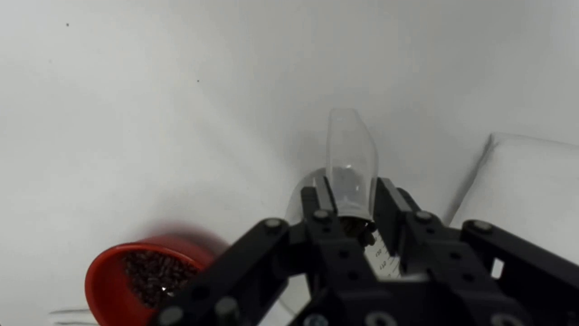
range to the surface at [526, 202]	0.263 meters.
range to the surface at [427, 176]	0.283 meters.
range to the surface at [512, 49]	0.234 meters.
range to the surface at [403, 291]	0.092 meters.
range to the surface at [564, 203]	0.257 meters.
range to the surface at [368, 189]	0.184 meters.
